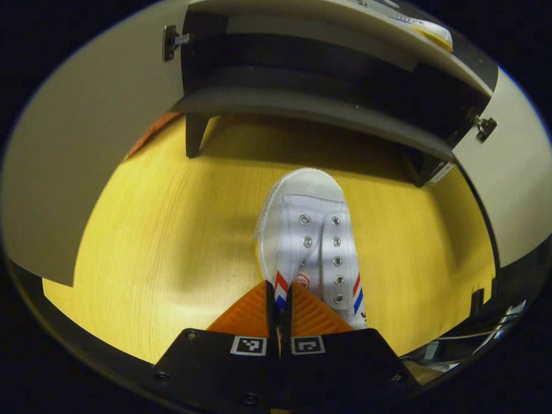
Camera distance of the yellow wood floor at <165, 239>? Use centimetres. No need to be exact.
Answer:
21 cm
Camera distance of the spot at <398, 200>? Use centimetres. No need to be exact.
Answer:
28 cm
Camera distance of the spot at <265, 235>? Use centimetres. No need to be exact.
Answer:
15 cm
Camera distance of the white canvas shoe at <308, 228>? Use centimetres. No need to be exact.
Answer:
15 cm
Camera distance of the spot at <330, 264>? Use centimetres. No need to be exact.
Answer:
15 cm
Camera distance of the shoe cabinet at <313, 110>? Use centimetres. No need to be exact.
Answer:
18 cm
